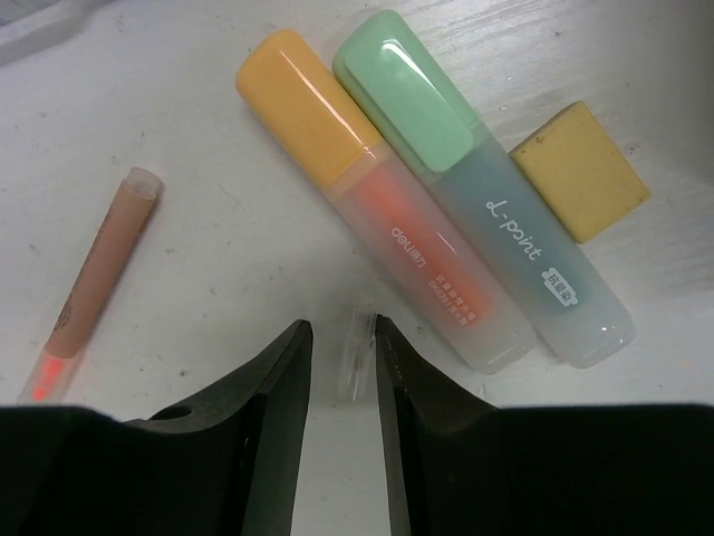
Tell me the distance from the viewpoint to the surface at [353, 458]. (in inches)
6.6
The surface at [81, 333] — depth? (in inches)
6.6
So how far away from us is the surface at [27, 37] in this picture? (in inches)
5.6
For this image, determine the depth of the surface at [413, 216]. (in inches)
4.9
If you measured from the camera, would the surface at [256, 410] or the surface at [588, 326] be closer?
surface at [256, 410]
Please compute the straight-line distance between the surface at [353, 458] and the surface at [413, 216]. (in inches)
3.9
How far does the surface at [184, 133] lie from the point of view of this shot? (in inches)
5.6
